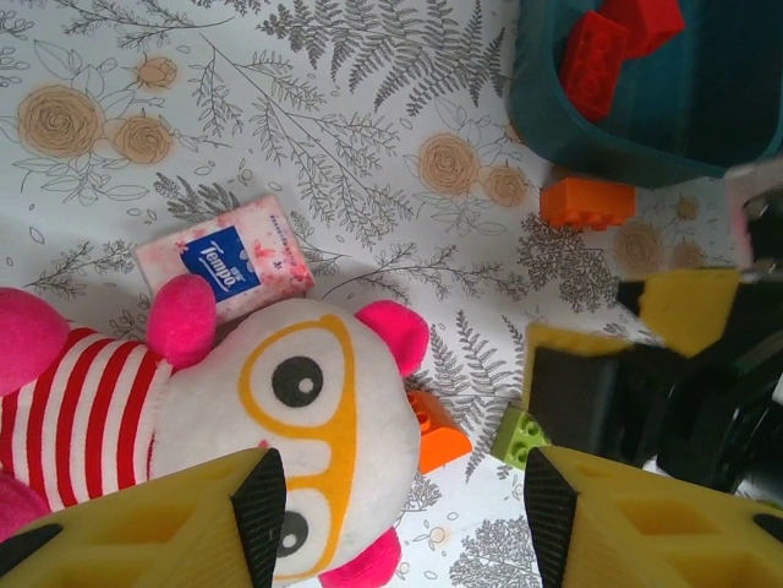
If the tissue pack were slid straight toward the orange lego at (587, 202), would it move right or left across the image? Right
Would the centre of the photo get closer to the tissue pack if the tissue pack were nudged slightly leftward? No
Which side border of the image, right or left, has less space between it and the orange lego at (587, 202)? Right
